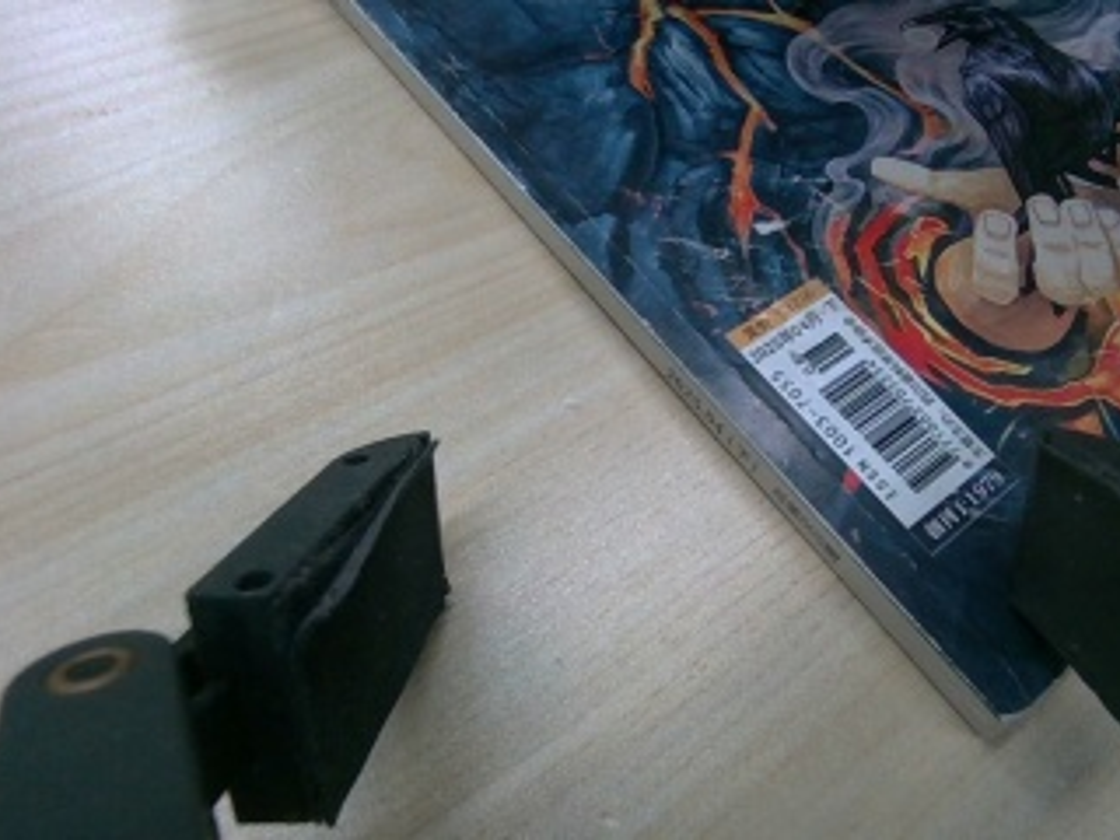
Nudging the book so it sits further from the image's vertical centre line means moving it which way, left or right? right
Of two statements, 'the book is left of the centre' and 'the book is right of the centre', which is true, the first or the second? the second
